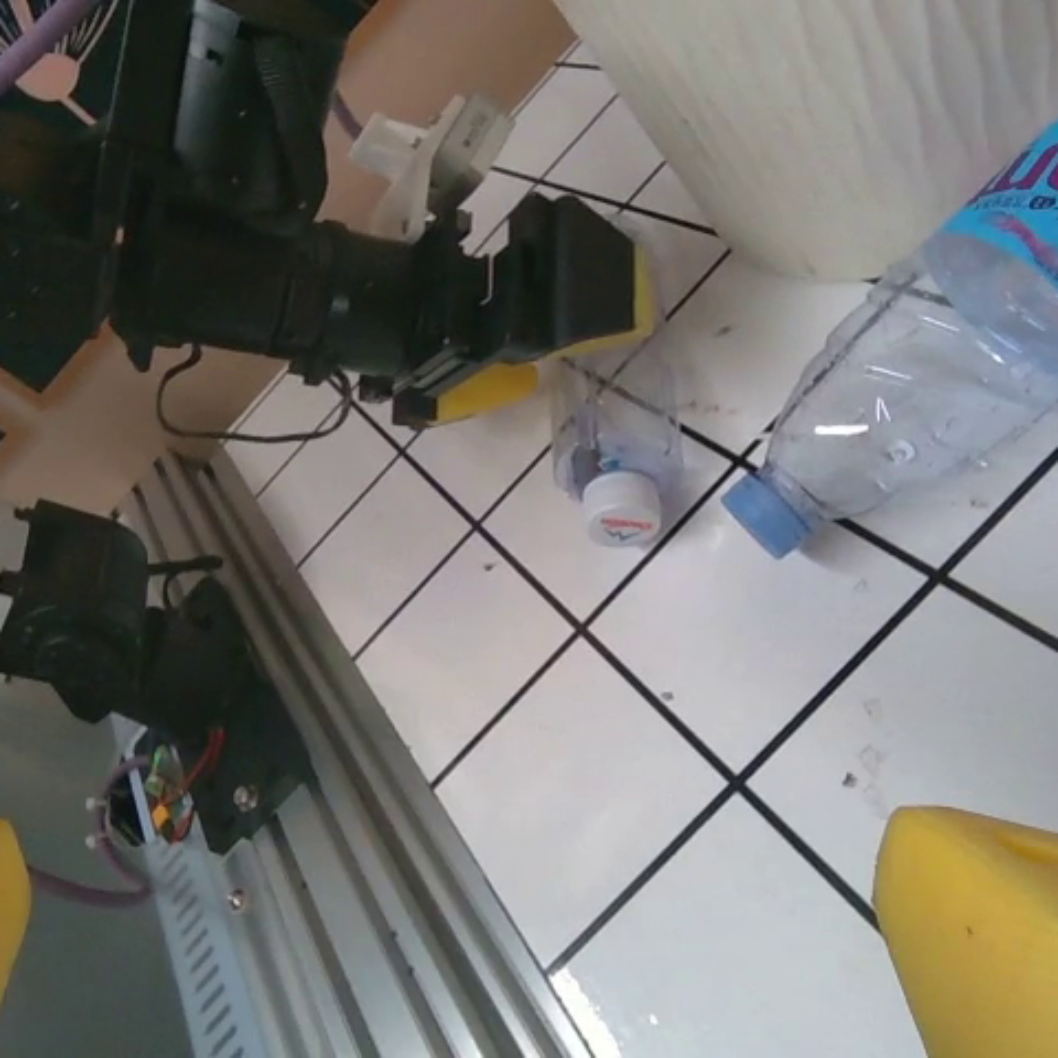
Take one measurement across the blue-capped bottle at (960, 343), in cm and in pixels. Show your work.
True size ≈ 6.7 cm
Edge pixels: (893, 270), (1033, 423)
Size in the image = sqrt((1033 - 893)^2 + (423 - 270)^2) = 207 px
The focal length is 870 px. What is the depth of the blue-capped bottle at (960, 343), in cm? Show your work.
Depth = focal length * true size / size in the image = 870 * 6.7 / 207 = 28.2 cm
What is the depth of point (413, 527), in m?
0.495
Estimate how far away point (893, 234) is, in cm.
35.3
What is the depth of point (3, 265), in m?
0.278
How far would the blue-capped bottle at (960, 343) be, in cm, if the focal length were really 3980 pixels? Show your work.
Depth = focal length * true size / size in the image = 3980 * 6.7 / 207 = 128.8 cm
